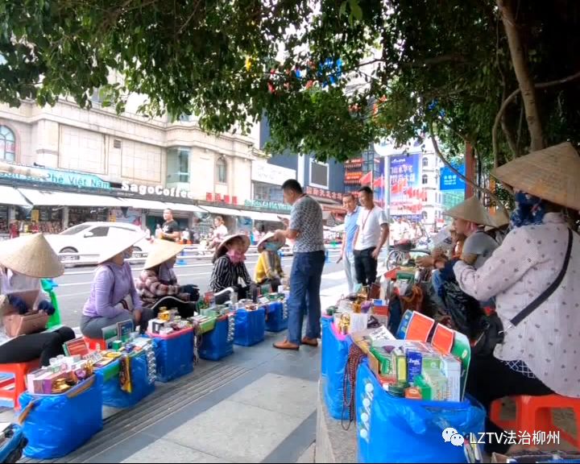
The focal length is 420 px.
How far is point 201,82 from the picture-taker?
497cm

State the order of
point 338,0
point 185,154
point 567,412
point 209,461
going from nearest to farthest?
point 209,461 → point 567,412 → point 338,0 → point 185,154

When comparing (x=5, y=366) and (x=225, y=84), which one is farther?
(x=225, y=84)

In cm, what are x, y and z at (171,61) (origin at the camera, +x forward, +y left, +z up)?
(431, 121, 174)

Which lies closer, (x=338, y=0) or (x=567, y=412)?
(x=567, y=412)

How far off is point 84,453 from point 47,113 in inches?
913

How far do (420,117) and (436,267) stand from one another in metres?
4.18

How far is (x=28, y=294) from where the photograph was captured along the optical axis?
3.49 metres

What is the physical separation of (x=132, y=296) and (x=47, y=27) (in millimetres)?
2363

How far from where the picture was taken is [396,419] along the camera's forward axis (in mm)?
1623

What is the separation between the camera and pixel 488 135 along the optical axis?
21.4 ft

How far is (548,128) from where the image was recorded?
507cm

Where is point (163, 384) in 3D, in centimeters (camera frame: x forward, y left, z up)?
(355, 106, -128)

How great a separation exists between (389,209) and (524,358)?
9.74 metres

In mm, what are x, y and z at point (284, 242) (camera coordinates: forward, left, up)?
(5285, 65, -136)

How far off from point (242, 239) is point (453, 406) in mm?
3976

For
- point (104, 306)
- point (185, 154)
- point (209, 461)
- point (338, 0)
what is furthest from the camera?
point (185, 154)

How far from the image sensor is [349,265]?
6.84 m

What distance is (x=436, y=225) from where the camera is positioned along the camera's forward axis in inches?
1298

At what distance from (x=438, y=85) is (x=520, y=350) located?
5102 millimetres

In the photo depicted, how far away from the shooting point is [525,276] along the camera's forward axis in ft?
6.72

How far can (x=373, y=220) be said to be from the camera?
5875 millimetres

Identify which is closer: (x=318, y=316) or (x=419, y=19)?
(x=318, y=316)
